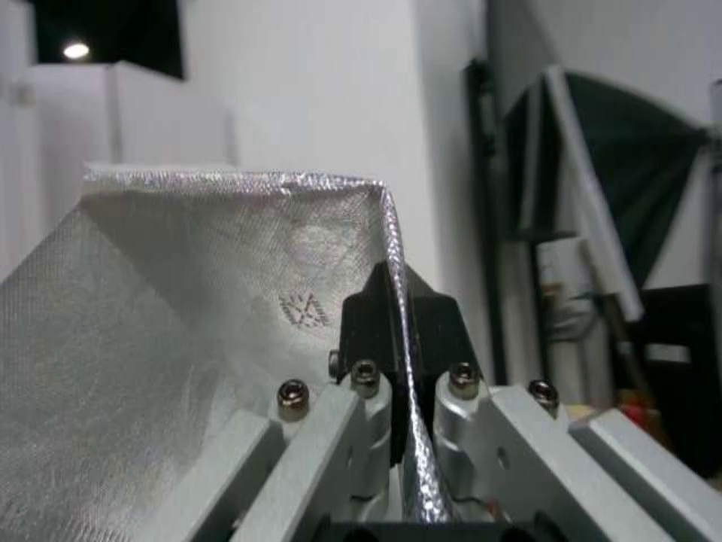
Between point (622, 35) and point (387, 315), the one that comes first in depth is point (387, 315).
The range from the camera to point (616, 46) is 2.25 meters.
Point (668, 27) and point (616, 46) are 0.25 meters apart.
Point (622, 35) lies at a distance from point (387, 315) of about 2.87 meters.
